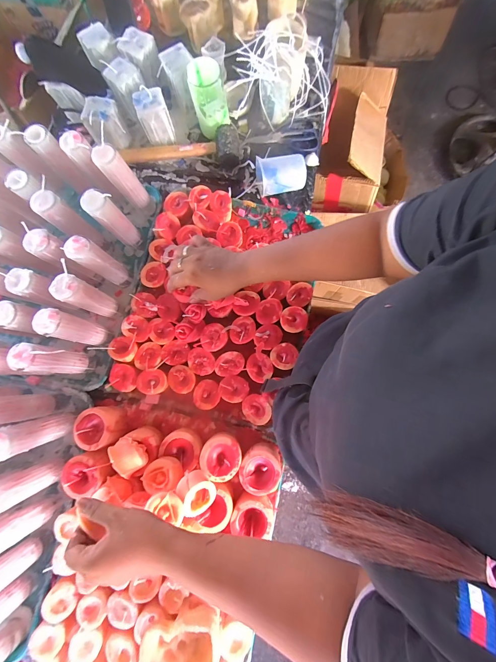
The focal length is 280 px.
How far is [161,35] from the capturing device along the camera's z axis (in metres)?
0.70

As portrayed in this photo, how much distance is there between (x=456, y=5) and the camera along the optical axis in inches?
44.46

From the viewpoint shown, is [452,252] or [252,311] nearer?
[452,252]

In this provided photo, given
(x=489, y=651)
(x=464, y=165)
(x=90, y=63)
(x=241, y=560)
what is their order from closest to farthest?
(x=489, y=651) < (x=241, y=560) < (x=90, y=63) < (x=464, y=165)

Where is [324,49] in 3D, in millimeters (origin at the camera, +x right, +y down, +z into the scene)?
(187, -681, 652)

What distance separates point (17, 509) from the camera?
47.5 cm

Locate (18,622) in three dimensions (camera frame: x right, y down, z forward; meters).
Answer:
(-0.390, 0.495, 0.518)

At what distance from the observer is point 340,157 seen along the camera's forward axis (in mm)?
1153

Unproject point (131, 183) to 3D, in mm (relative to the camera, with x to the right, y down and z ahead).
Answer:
(-216, -277, 532)

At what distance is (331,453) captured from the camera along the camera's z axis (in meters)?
0.22

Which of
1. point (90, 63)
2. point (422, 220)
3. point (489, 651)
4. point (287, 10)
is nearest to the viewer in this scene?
point (489, 651)

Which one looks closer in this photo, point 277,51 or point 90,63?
point 277,51

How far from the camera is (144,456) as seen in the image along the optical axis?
1.501 feet

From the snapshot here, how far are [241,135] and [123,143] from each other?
25.9 centimetres

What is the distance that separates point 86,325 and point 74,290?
3.23 inches

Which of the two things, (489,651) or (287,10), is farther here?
(287,10)

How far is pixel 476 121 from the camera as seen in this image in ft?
4.28

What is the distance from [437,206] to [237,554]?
0.40 m

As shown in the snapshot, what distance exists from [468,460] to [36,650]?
669 millimetres

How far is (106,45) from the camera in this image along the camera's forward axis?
57.5 centimetres

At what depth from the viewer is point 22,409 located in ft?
1.61

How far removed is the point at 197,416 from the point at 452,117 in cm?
185.8

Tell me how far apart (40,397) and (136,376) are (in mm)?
167
